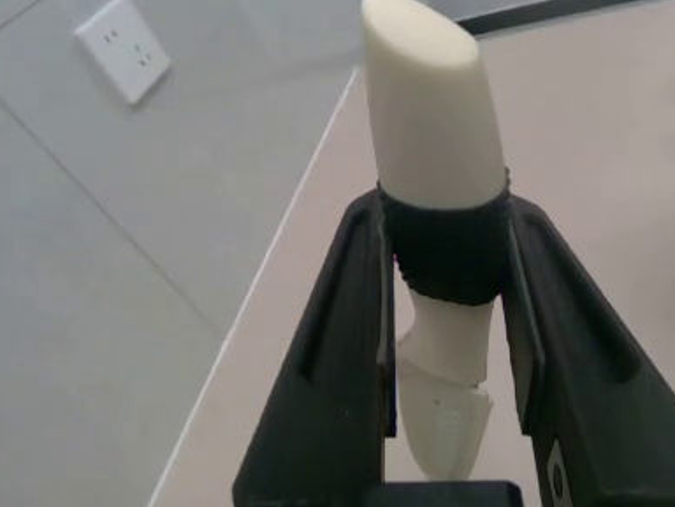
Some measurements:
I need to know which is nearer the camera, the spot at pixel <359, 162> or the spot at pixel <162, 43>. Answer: the spot at pixel <162, 43>
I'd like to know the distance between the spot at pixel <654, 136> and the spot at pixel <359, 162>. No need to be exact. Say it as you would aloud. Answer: sixteen inches
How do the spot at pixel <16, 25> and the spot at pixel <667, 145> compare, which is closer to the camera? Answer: the spot at pixel <16, 25>
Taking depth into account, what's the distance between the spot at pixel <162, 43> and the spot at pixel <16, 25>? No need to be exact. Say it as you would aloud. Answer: seven inches
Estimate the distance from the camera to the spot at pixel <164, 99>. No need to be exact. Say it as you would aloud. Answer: twenty-six inches
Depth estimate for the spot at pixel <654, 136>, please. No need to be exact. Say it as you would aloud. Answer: twenty-six inches
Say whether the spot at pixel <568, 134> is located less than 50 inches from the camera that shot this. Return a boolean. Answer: true
